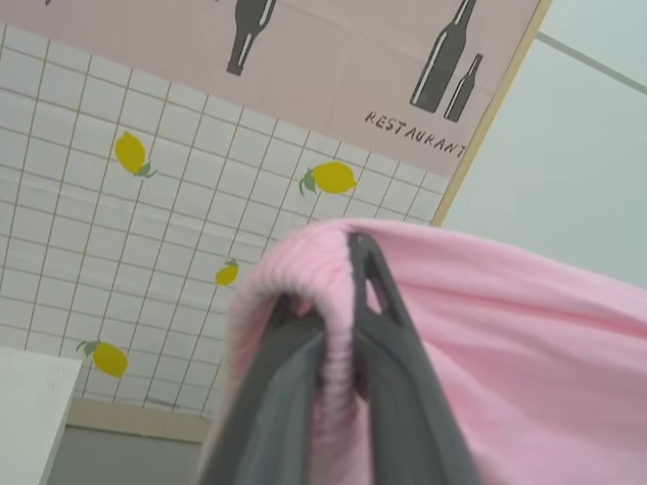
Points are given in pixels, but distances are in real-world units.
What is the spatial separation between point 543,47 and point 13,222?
879 millimetres

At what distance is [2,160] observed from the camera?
24.67 inches

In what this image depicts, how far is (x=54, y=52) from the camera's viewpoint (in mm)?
583

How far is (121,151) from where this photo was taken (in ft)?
2.144

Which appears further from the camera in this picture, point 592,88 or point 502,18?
point 592,88

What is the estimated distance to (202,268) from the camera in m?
0.759

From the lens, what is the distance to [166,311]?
2.560ft

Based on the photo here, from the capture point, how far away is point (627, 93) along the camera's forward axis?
92.1 cm

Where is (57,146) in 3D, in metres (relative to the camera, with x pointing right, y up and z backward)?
(-0.346, 0.126, -0.633)

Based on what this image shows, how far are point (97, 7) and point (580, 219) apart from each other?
37.80 inches

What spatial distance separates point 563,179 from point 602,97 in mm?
167

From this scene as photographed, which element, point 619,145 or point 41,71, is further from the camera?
point 619,145

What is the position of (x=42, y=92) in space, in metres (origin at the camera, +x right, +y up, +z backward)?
(-0.350, 0.188, -0.600)

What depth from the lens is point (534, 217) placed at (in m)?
1.005

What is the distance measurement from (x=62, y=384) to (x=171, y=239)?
27.1 cm

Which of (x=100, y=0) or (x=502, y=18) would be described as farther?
(x=502, y=18)

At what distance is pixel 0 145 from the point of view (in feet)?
2.024

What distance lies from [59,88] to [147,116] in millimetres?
109

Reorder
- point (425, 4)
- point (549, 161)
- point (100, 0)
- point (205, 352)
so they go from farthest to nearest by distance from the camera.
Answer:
point (549, 161) → point (205, 352) → point (425, 4) → point (100, 0)

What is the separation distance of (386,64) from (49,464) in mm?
692

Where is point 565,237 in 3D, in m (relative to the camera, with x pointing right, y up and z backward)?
(0.513, 0.013, -1.046)

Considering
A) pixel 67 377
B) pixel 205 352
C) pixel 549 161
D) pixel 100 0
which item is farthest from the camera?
pixel 549 161

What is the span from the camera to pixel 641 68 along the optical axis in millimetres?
918
